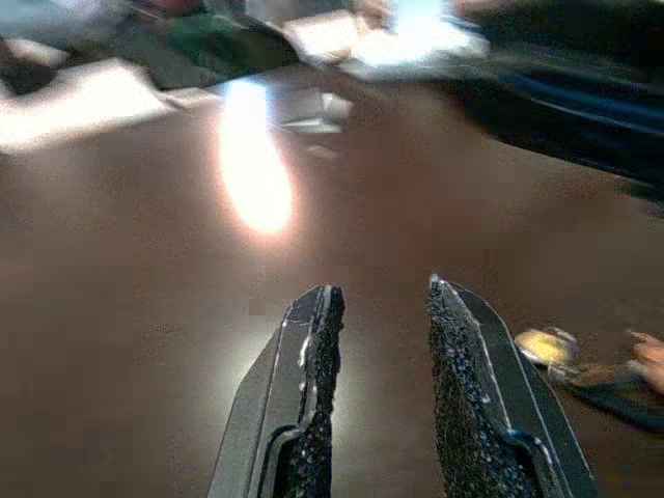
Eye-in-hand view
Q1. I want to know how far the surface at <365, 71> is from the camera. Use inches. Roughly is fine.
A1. About 22 inches.

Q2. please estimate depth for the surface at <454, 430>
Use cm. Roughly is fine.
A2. About 8 centimetres.

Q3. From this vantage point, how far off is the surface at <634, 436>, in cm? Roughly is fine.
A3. About 20 centimetres.

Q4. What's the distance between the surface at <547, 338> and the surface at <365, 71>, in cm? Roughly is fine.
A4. About 43 centimetres.

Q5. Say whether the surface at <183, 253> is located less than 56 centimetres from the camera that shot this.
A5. Yes.

